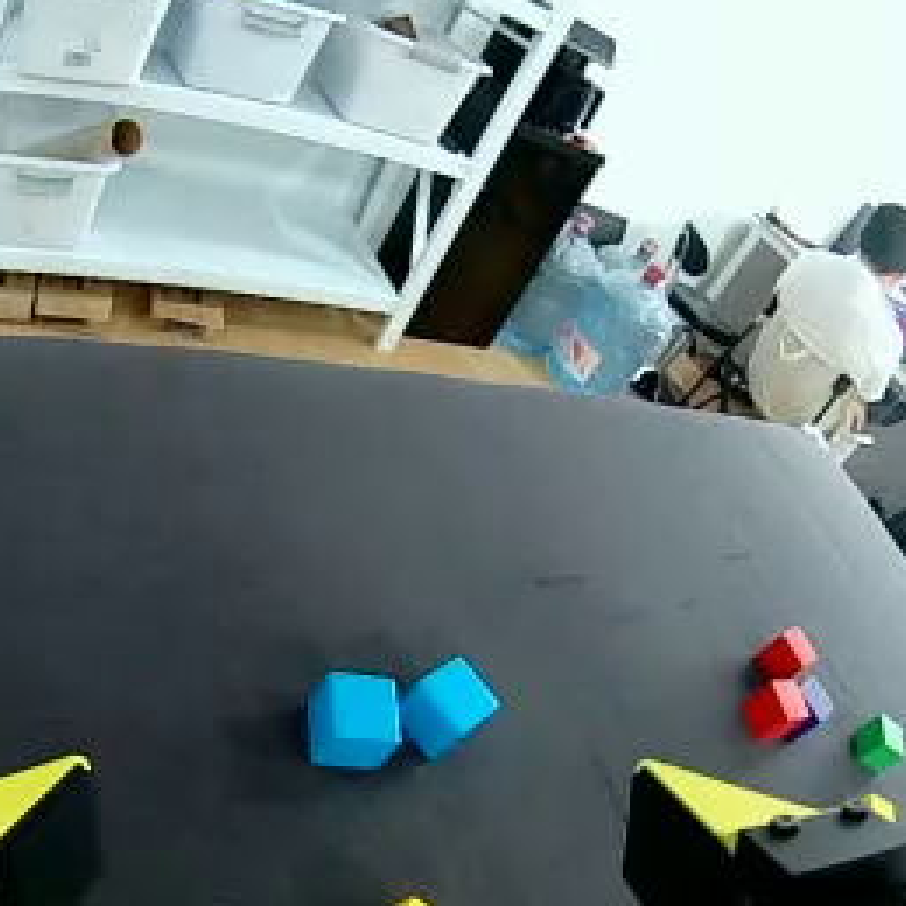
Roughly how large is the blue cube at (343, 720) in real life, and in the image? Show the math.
True span ≈ 3.5 cm
Edge pixels: (309, 720), (397, 720)
Span in the image = 397 - 309 = 88 px
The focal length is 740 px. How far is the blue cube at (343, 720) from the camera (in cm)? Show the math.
Distance from the camera = focal length × true span / span in the image = 740 × 3.5 / 88 = 29.4 cm
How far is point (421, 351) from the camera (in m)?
2.004
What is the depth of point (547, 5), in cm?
131.5
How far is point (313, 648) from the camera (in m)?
0.335
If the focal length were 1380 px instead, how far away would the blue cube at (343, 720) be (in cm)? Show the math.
Distance from the camera = focal length × true span / span in the image = 1380 × 3.5 / 88 = 54.9 cm
